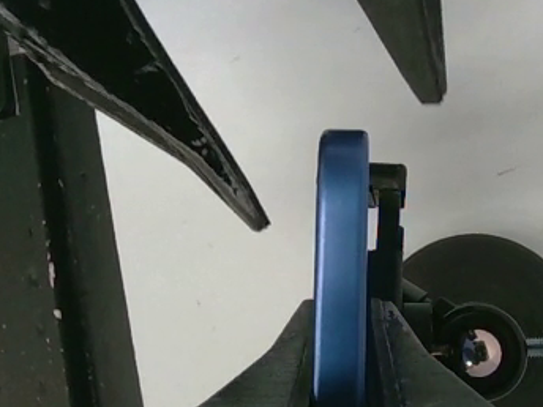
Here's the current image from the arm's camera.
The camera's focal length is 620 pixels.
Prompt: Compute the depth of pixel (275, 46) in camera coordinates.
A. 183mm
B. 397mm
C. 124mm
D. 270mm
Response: B

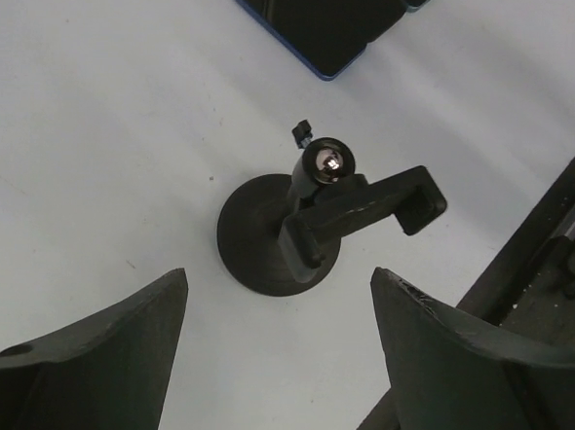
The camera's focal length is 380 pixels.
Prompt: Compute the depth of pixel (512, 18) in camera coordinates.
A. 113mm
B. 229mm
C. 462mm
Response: C

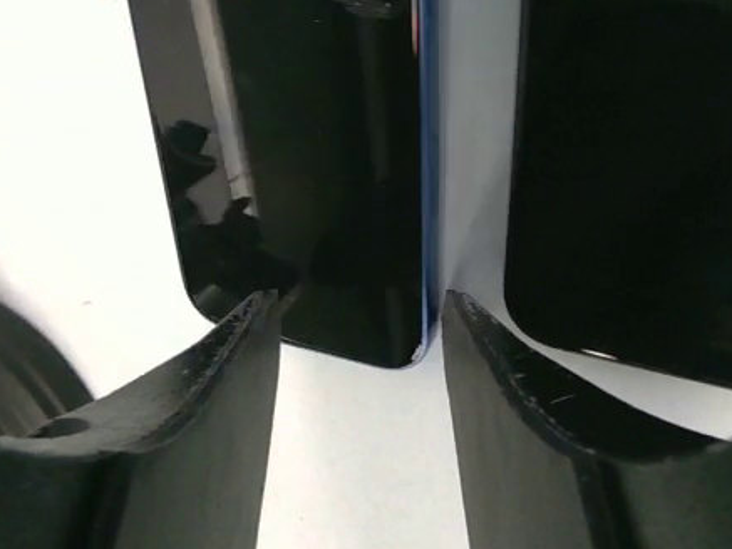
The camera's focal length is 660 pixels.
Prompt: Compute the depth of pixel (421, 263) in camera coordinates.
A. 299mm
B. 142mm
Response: B

